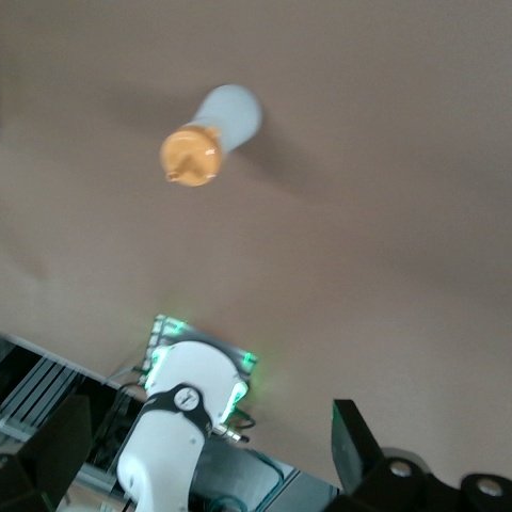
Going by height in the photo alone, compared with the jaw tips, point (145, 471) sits lower.
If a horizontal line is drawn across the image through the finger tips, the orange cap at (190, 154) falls above it.
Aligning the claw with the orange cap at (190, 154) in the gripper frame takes 3 cm left and 13 cm up.
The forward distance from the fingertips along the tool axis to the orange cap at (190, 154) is 22 cm.
